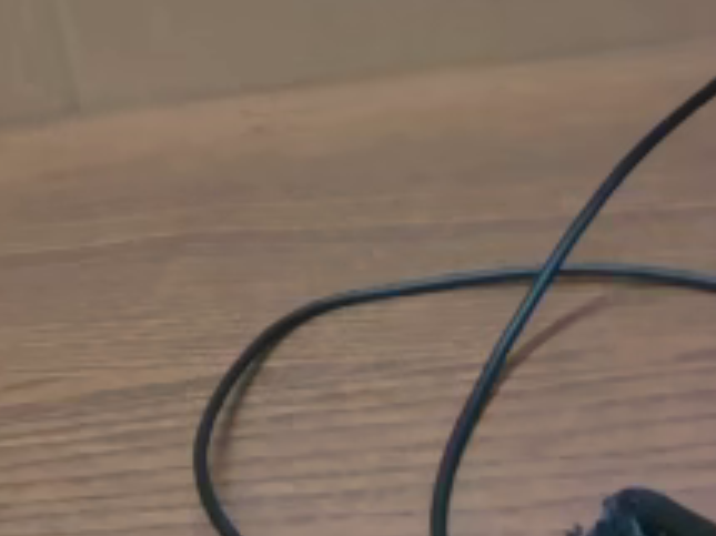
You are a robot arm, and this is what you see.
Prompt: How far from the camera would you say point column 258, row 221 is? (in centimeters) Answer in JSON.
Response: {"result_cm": 50.8}

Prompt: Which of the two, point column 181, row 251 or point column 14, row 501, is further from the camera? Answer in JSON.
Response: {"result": "point column 181, row 251"}

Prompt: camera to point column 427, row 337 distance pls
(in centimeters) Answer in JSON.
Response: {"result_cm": 42.4}

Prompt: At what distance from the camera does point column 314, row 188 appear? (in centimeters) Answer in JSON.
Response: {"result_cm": 52.7}

